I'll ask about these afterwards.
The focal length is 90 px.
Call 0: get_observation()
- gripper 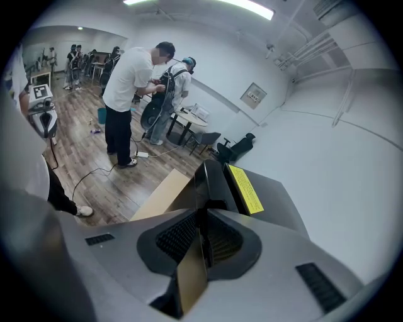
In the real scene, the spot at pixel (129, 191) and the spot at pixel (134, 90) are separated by 45 inches, point to point.
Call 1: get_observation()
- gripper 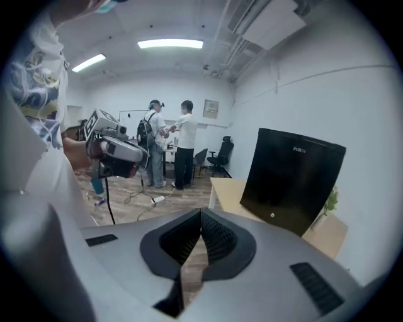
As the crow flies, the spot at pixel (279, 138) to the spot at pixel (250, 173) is 9 inches.
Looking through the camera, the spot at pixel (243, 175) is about 82 inches away.
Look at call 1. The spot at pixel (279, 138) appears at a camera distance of 14 inches.
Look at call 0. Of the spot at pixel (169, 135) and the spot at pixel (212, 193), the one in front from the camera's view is the spot at pixel (212, 193).
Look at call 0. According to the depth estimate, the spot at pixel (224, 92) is 82 inches from the camera.
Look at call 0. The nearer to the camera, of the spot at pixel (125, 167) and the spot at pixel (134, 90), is the spot at pixel (134, 90).
